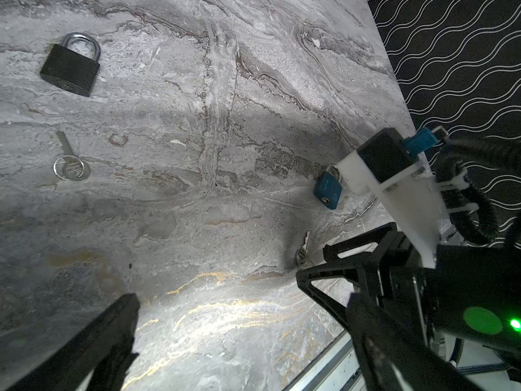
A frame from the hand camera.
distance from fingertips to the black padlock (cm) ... 20.7
